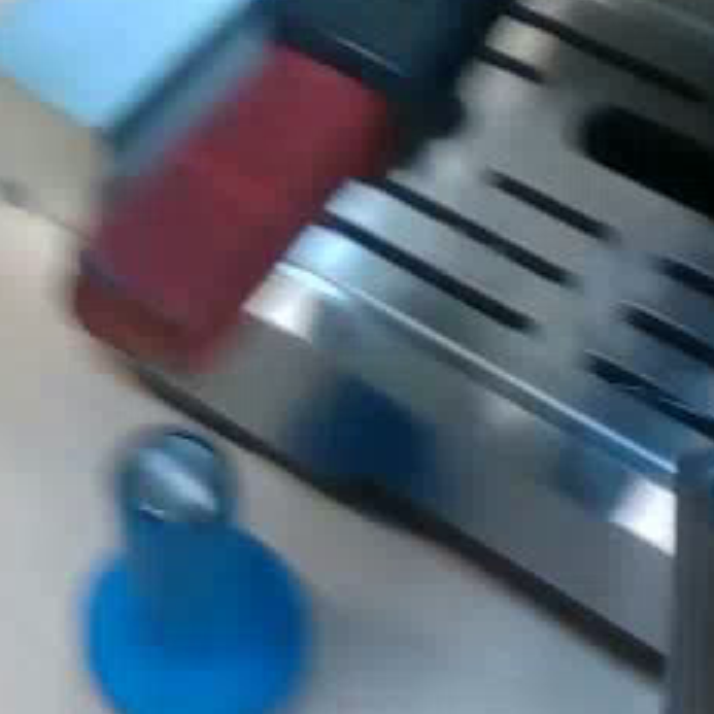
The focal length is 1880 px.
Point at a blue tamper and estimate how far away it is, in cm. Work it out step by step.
Location: (193, 616)
Opposite edges: (94, 585), (295, 585)
Size in the image = 295 − 94 = 201 px
Physical size ≈ 4.4 cm
Distance from the camera = focal length × physical size / size in the image = 1880 × 4.4 / 201 = 41.2 cm
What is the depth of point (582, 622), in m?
0.42
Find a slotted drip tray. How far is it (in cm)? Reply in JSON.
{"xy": [666, 251], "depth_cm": 40.7}
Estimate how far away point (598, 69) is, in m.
0.44
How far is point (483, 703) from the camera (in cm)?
40.7
